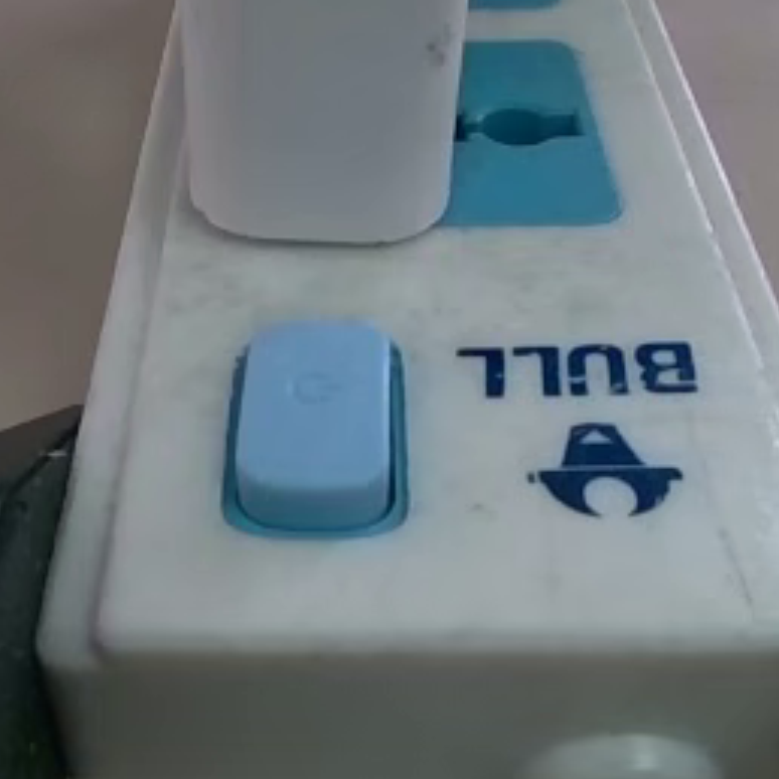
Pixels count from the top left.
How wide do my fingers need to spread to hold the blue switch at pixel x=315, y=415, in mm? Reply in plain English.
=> It's about 12 millimeters across.
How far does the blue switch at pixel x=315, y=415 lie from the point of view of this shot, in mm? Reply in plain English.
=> The depth is 86 millimeters.
